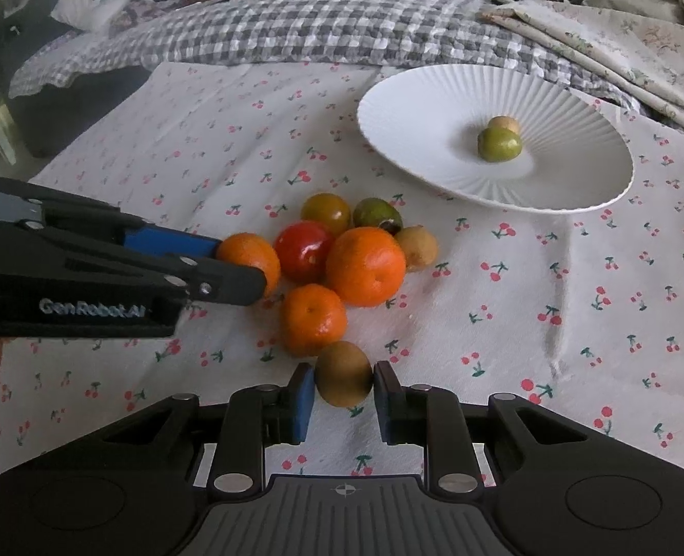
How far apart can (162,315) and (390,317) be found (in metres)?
0.12

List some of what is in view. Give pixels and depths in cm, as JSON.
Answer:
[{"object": "brown kiwi", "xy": [345, 374], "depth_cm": 13.4}]

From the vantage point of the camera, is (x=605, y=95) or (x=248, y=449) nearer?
(x=248, y=449)

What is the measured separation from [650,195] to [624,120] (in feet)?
0.35

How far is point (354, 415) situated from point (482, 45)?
40.3cm

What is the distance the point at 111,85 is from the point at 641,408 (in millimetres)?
879

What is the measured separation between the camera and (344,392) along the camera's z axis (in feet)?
0.44

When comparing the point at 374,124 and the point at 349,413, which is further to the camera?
the point at 374,124

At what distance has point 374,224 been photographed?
22.2 centimetres

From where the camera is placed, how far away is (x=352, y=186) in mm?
272

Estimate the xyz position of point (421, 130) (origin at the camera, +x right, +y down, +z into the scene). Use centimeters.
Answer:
(6.3, -11.8, 28.5)

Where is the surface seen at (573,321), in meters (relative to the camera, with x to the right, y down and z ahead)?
(0.128, 0.024, 0.183)

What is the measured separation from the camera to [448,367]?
0.582 ft

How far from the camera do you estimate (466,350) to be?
0.18m

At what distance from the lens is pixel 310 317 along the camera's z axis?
17.8 centimetres

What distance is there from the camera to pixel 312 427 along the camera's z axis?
16.8 centimetres

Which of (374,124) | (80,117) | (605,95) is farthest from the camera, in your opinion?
(80,117)

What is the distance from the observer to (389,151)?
0.23 meters
